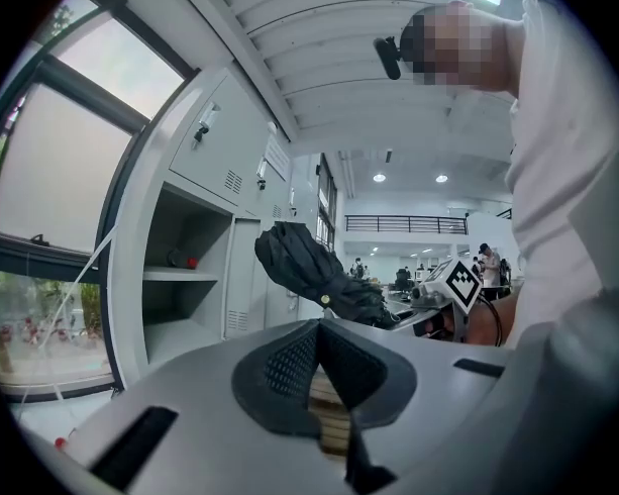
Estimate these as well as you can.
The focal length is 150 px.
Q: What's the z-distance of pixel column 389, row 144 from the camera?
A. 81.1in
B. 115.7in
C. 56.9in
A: C. 56.9in
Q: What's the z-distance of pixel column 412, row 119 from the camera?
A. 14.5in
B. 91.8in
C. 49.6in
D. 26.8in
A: C. 49.6in
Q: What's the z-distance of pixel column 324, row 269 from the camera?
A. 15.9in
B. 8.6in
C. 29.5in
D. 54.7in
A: B. 8.6in
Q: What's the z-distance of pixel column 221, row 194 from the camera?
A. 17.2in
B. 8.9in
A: A. 17.2in
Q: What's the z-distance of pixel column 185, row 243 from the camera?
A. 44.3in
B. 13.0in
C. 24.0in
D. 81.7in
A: C. 24.0in
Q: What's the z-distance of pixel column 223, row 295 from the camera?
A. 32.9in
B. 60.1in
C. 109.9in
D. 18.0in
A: D. 18.0in
